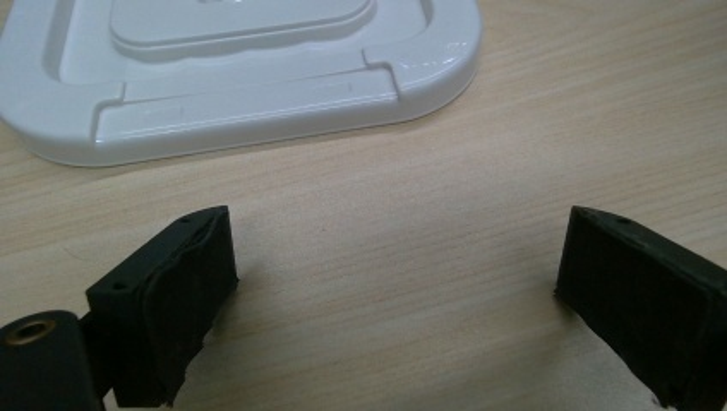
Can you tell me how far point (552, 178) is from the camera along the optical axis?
11.7cm

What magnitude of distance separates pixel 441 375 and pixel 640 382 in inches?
1.92

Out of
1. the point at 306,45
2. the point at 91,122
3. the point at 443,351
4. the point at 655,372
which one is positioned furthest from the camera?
the point at 306,45

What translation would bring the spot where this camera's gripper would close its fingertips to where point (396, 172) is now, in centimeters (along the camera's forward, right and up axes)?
(0.5, 0.1, 1.8)

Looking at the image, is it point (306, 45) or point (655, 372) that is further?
point (306, 45)

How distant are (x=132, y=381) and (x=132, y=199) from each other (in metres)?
0.070

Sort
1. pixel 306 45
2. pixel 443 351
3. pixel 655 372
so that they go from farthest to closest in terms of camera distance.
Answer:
pixel 306 45 > pixel 443 351 > pixel 655 372

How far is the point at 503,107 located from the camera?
13.1 centimetres

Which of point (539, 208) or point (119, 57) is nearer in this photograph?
point (539, 208)

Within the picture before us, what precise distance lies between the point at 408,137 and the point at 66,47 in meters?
0.132

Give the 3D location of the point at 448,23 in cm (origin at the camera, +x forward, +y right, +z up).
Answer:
(13.2, 3.0, 6.5)

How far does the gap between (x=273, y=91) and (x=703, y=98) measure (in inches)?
5.93

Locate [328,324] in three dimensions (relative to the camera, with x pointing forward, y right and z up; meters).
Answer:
(0.098, -0.009, -0.031)

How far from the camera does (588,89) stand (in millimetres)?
134

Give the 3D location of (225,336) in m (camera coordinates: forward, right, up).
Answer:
(0.097, -0.036, -0.034)

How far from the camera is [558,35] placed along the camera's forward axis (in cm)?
14.7

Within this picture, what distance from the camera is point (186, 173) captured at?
119 mm

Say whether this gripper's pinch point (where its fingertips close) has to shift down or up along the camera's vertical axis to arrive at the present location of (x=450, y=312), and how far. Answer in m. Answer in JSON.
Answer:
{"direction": "down", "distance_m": 0.021}

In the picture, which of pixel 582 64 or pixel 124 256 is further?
pixel 582 64

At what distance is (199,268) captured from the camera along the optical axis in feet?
0.247

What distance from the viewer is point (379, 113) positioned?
12.2 centimetres

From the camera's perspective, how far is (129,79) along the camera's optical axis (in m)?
0.130

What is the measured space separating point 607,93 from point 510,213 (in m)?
0.065

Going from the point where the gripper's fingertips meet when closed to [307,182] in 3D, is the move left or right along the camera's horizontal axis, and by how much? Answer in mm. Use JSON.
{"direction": "left", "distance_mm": 27}

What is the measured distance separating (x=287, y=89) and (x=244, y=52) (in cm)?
2.8

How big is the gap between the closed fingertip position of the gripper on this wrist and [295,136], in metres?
0.045

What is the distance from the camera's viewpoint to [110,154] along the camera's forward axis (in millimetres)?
117
